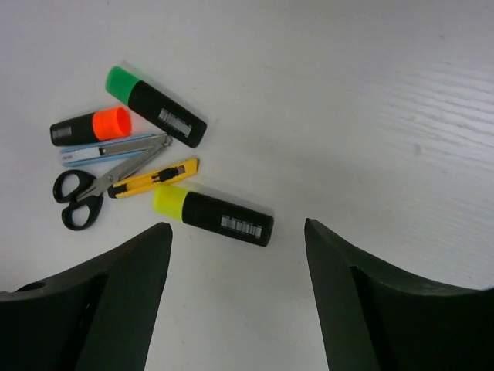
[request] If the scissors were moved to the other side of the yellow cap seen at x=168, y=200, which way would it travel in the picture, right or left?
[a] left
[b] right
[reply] b
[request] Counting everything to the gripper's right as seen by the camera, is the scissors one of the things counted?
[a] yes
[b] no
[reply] b
